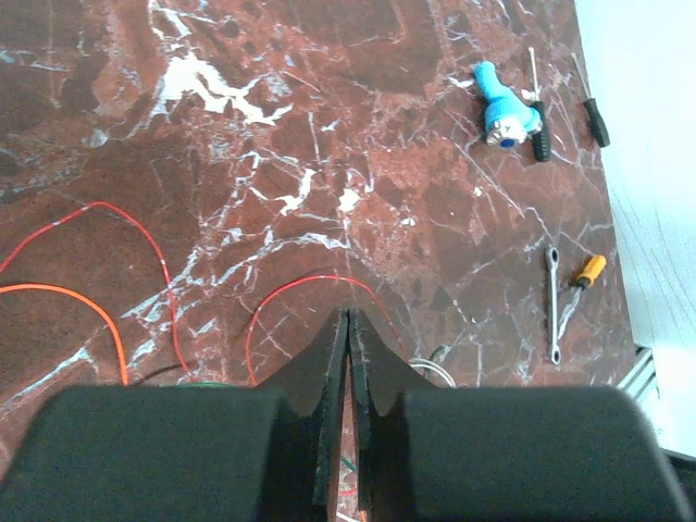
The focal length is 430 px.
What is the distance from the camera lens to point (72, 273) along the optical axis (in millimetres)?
207

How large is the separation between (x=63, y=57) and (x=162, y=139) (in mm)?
58

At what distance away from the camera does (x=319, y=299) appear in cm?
29.8

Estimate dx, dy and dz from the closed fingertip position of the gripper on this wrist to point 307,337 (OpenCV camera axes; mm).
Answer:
(-22, 33, 139)

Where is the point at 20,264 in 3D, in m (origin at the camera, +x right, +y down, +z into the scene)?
(-0.152, 0.001, 0.194)

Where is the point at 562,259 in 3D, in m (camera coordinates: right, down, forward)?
(0.270, -0.004, 0.535)

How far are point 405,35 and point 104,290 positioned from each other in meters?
0.32

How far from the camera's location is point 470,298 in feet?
1.34

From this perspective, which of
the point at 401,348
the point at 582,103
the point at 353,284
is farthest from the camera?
the point at 582,103

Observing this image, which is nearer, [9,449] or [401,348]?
[9,449]

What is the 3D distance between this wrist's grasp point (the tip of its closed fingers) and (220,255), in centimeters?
12.9

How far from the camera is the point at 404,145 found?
36.6cm

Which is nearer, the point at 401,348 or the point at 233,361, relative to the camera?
the point at 233,361

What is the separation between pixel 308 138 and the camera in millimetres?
303

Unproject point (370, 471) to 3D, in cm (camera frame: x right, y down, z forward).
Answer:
(0.3, 2.8, 5.7)

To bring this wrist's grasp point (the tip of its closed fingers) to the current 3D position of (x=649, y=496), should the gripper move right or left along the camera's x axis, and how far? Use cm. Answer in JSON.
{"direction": "right", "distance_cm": 2.7}

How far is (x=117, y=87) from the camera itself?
226 millimetres

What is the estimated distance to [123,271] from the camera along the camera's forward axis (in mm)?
221

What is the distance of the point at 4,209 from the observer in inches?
7.56

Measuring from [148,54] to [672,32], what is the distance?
2.348 feet

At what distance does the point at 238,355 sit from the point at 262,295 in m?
0.04

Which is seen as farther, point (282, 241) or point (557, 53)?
point (557, 53)

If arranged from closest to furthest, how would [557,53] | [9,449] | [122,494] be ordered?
[122,494], [9,449], [557,53]

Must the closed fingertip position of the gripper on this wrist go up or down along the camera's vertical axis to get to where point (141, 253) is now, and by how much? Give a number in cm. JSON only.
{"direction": "up", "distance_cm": 2.2}

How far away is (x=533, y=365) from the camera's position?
47.1 centimetres

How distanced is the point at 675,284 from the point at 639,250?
0.07 meters

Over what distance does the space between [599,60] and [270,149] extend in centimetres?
63.5
